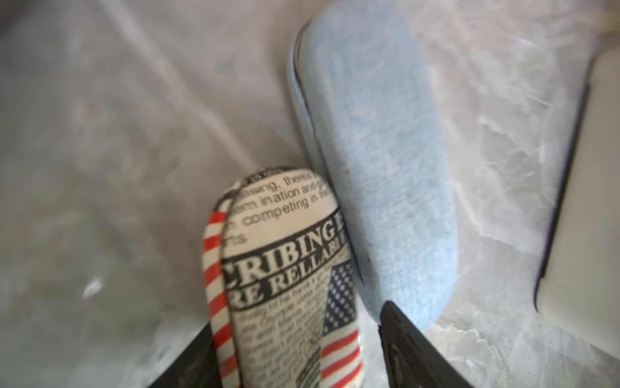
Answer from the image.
From the lens, the surface at (483, 187) is about 17.8 cm away.
The range from the camera to the surface at (537, 119) is 20.0 cm.
In the comparison between the surface at (565, 240) and the surface at (152, 319), the closer to the camera is the surface at (152, 319).
The surface at (483, 187) and the surface at (485, 98) are 6.5 cm apart.
The distance from the camera to the surface at (495, 300) is 20.1 cm.
The camera's distance to the surface at (485, 98) comes out to 16.9 cm.
Going straight from the surface at (537, 119) to the surface at (565, 240) covers 11.5 cm.
